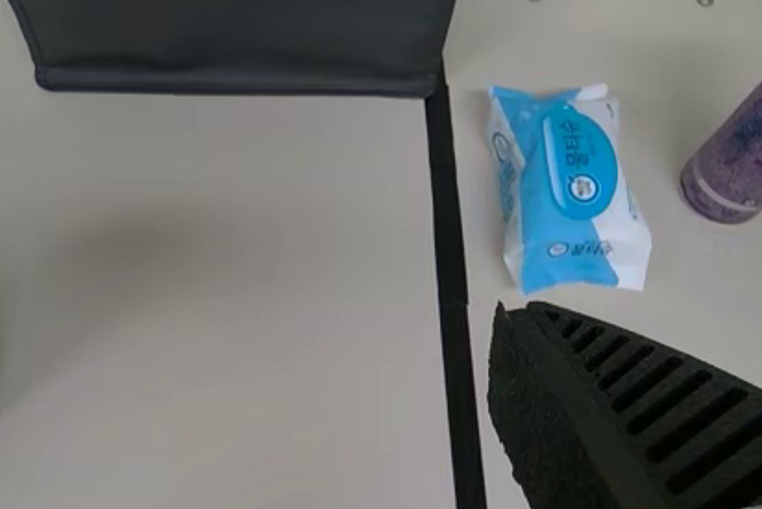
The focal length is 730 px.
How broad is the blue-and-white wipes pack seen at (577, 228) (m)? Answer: 0.073 metres
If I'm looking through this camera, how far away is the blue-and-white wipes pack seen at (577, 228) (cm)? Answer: 44.2 centimetres
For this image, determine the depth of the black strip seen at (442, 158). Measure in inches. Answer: 20.4 inches
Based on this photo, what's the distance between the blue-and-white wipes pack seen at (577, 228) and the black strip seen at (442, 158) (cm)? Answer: 11.5 centimetres
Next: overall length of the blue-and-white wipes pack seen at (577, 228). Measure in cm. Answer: 12.5 centimetres
